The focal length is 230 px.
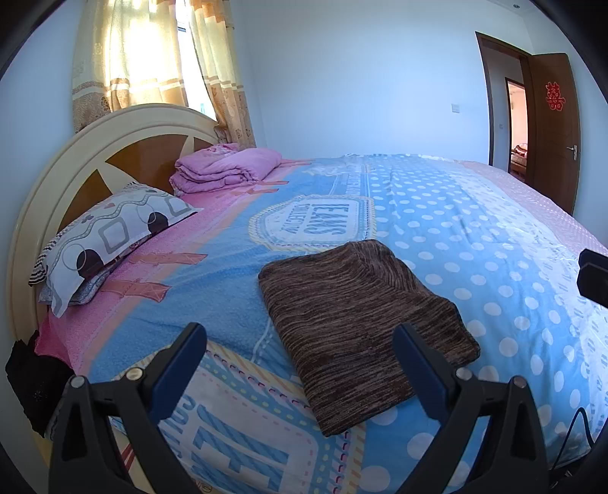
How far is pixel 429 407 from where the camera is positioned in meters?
0.063

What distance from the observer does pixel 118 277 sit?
43.4 centimetres

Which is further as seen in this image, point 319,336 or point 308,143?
point 308,143

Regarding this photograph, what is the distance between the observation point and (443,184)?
0.706 m

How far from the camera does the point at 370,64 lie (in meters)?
1.552

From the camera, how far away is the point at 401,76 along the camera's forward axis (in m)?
1.532

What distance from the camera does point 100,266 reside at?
0.409 meters

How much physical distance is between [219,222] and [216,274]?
26.5cm

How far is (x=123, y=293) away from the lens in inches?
14.89

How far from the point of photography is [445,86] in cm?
143.0

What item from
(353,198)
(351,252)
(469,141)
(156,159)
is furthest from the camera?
(469,141)

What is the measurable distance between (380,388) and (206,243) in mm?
474

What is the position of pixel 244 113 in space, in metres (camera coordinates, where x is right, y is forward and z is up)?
(-0.427, 1.609, 1.193)

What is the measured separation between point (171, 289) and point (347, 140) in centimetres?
221.4

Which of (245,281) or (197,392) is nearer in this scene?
(197,392)

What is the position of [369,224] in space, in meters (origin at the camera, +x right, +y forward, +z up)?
(0.165, 0.504, 0.076)

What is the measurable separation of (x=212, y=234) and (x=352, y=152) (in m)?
2.006

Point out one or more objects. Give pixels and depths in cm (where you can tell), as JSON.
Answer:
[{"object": "bed", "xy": [474, 235], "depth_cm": 40.3}, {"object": "brown striped sweater", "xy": [360, 327], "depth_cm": 23.5}, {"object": "arched headboard", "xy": [69, 179]}, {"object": "folded pink blanket", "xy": [228, 167], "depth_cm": 96.7}, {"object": "patterned pillow", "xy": [110, 235], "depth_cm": 44.6}, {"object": "brown door", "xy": [550, 129]}]
